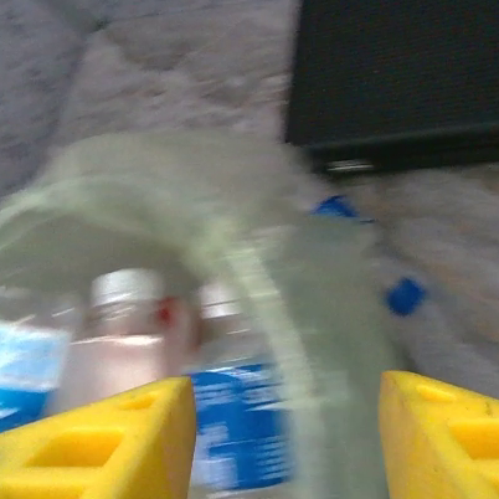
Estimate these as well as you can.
[request] How much more forward travel do the fingers need to be level with the flat black case at (467, 40)?
[reply] 0.349 meters
[request] The flat black case at (467, 40): lateral and vertical shift needed to align the TCP?
[reply] right 0.152 meters / up 0.032 meters
